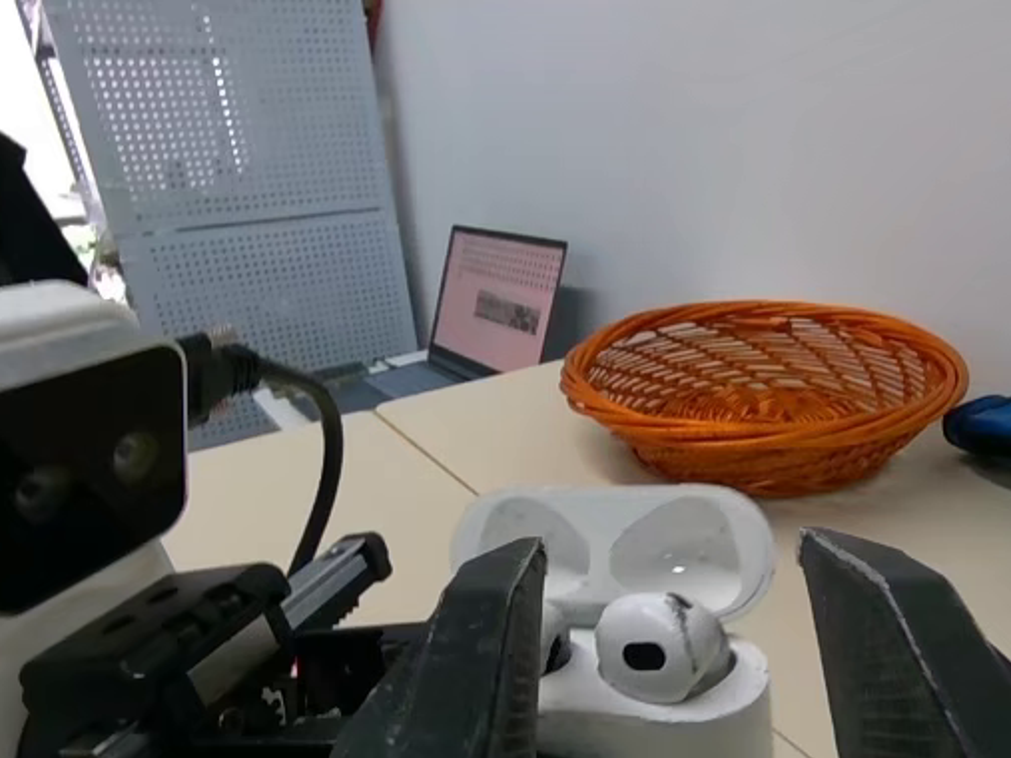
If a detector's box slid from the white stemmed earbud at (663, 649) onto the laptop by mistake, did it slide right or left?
Left
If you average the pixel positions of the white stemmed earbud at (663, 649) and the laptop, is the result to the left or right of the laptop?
Right
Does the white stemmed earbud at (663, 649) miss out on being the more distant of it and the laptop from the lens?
Yes
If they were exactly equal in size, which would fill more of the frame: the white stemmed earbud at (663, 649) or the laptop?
The white stemmed earbud
